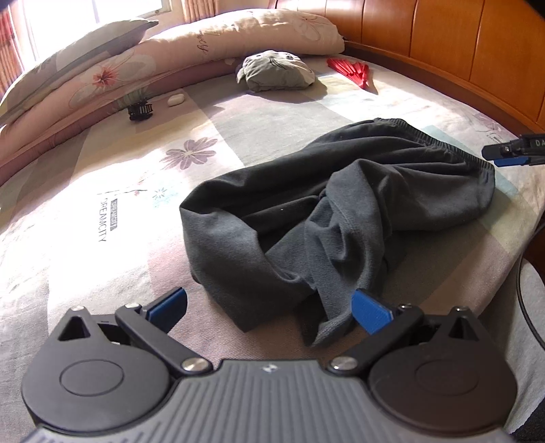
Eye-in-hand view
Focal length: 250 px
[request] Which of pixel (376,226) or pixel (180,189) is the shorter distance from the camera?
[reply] Pixel (376,226).
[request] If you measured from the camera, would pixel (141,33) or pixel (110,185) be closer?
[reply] Pixel (110,185).
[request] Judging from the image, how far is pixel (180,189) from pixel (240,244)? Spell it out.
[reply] Twenty-three centimetres.
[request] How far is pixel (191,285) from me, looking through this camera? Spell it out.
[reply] Twenty-five centimetres.
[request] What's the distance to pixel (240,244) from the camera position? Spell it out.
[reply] Eighteen centimetres.
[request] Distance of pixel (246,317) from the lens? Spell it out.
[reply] Twenty centimetres.
